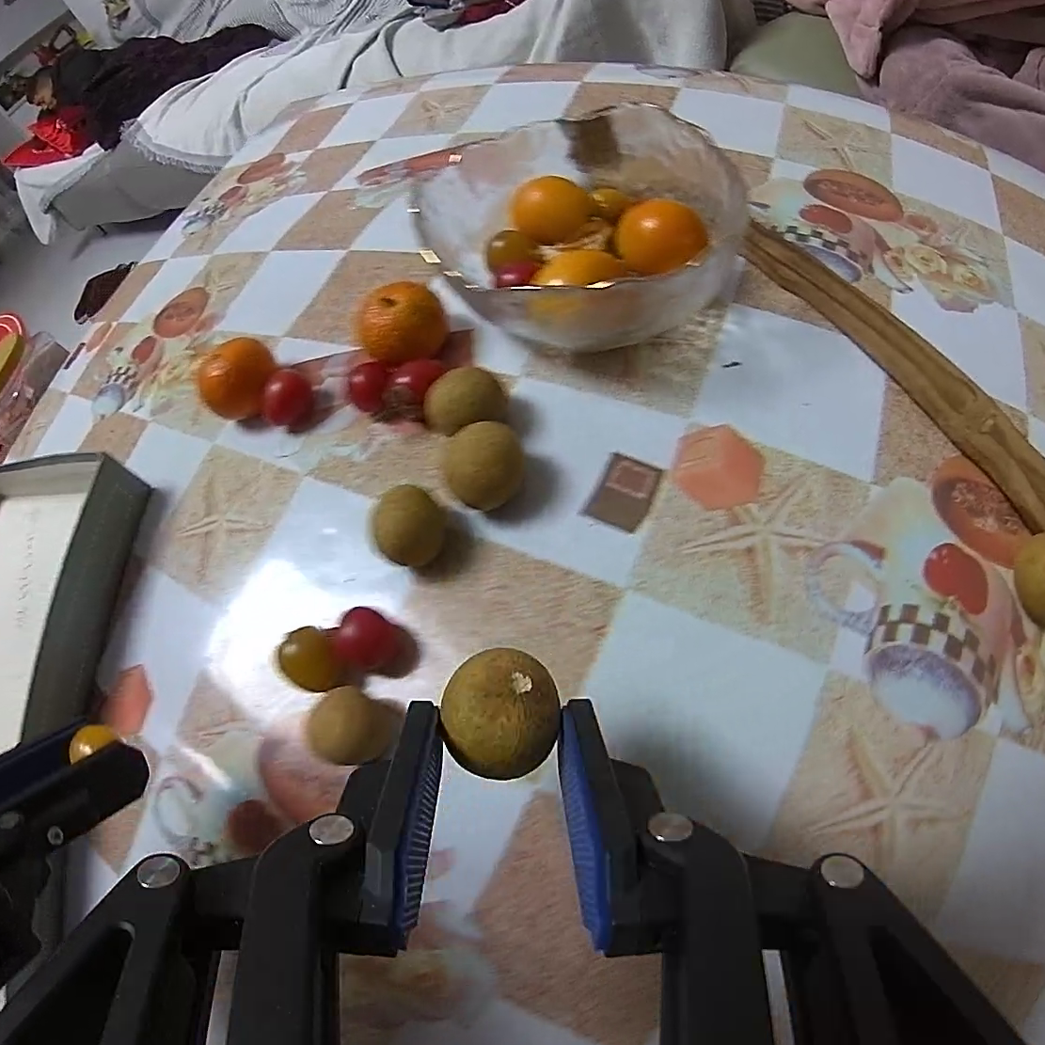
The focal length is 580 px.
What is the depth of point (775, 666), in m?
0.150
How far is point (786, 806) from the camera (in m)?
0.136
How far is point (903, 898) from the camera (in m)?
0.115
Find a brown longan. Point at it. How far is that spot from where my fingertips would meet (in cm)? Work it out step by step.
Where the fingertips would meet: at (501, 733), depth ≈ 12.9 cm
Brown longan: at (499, 725), depth ≈ 10.9 cm
Ahead = object depth − fingertip depth = 10.9 − 12.9 = -2.0 cm
Right of the fingertips ≈ -0.1 cm
Down from the fingertips ≈ -0.7 cm
Straight-line distance = √(ahead² + right² + down²) = √((-2.0)² + (-0.1)² + (-0.7)²) = 2.1 cm
